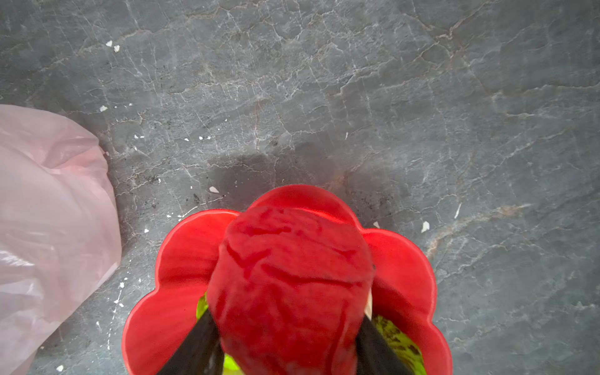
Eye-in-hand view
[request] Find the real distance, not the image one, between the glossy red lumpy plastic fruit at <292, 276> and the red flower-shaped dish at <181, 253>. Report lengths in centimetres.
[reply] About 12.9 centimeters
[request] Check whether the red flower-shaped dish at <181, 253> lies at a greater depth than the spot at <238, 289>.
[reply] Yep
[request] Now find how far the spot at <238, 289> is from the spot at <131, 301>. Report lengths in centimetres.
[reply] About 21.7 centimeters
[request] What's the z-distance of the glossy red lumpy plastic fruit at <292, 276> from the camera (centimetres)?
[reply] About 7.1 centimeters
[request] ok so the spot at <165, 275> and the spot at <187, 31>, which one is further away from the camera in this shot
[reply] The spot at <187, 31>
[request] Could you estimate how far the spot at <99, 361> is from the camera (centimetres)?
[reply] About 22.1 centimeters
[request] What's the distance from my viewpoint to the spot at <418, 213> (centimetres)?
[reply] About 20.4 centimeters
